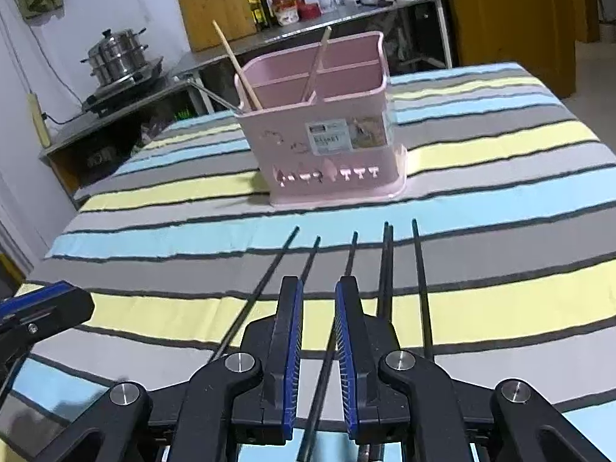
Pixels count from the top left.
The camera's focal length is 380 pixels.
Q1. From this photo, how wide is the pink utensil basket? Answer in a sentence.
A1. The span of the pink utensil basket from edge to edge is 14.0 cm.

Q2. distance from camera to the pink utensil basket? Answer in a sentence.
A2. The camera depth at the pink utensil basket is 34.5 cm.

